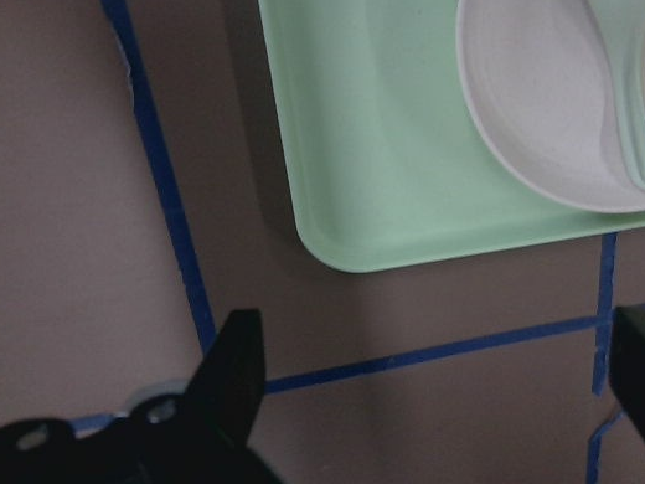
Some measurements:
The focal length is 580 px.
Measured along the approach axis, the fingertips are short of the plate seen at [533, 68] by 0.161 meters.
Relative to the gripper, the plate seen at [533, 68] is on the right.
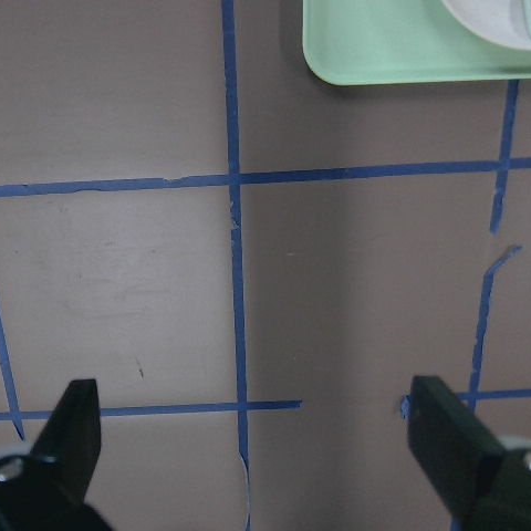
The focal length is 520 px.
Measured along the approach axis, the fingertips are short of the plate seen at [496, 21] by 0.311 meters.
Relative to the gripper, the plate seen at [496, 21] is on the right.
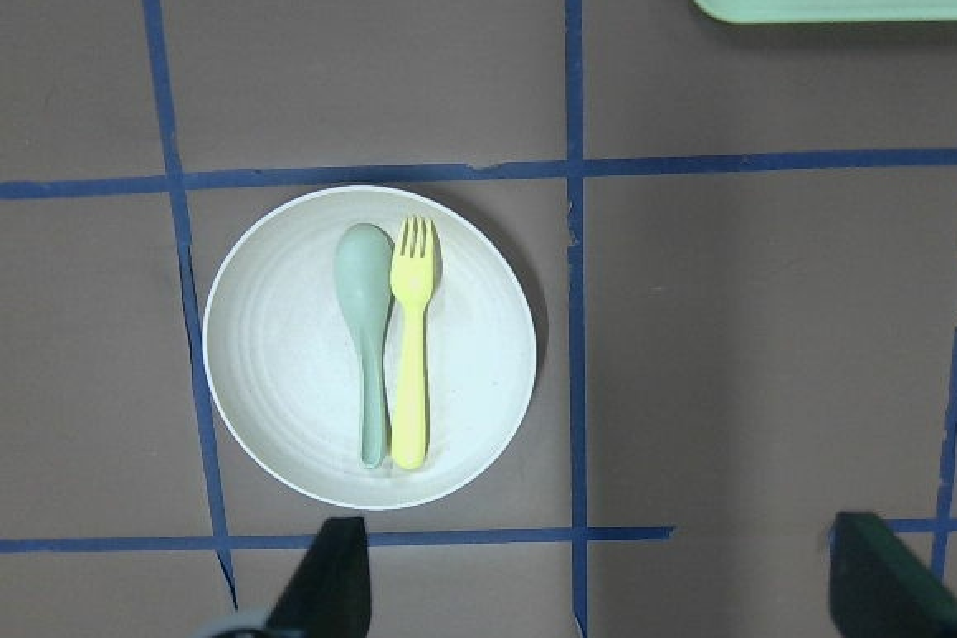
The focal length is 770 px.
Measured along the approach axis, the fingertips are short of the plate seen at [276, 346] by 0.320 meters.
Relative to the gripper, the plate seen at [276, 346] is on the left.
